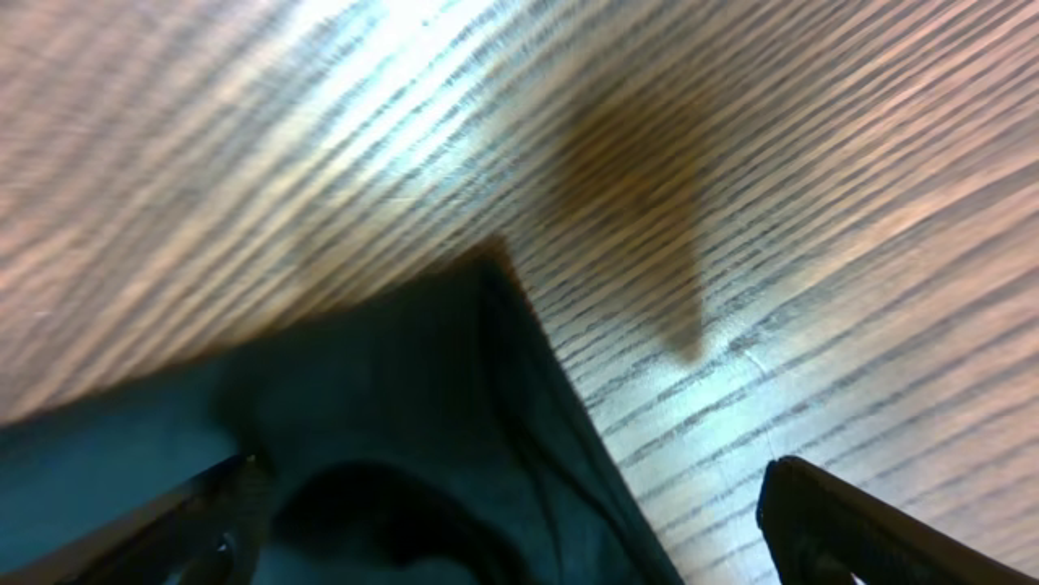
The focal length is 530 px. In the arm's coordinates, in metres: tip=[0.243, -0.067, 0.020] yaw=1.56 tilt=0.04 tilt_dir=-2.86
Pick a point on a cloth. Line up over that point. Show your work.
Cloth: at (401, 403)
Going straight down, the gripper lands at: (516, 391)
Error right in the picture ≈ -0.028 m
Error up in the picture ≈ -0.003 m
Picture right, in the arm's axes = (cos(yaw), sin(yaw)) = (cos(1.56), sin(1.56)) = (0.011, 1.000)
Picture up, in the arm's axes = (-sin(yaw), cos(yaw)) = (-1.000, 0.011)
Move = error right × picture right + error up × picture up = -0.028 × (0.011, 1.000) + (-0.003) × (-1.000, 0.011) = (0.003, -0.028) m
Goal = tip + move = (0.243, -0.067) + (0.003, -0.028) = (0.246, -0.095) m
Length of the move = √(0.003² + (-0.028)²) = 0.028 m
Lined up before the move (within 0.02 m)? 0.028 ≥ 0.02, so no
